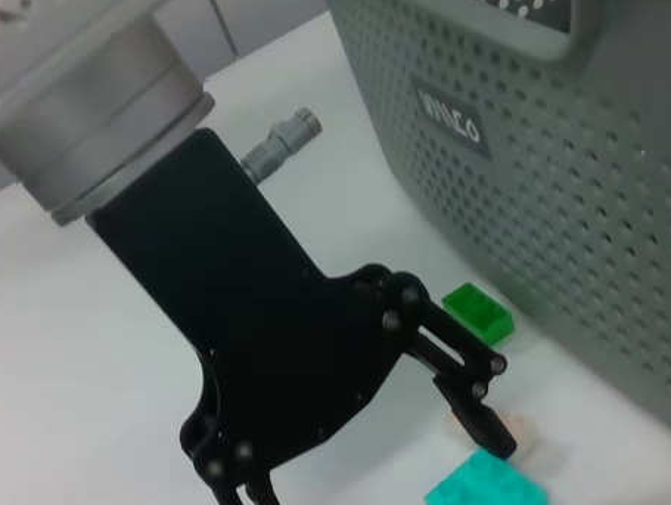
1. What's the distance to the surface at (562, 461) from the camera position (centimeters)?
32.9 centimeters.
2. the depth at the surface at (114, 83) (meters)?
0.208 meters.
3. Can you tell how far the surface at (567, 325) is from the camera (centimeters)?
34.5 centimeters.
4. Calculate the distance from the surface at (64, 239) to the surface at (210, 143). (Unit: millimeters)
398 millimeters.
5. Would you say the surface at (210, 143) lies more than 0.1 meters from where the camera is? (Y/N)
Y.
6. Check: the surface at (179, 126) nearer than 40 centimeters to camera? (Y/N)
Y.
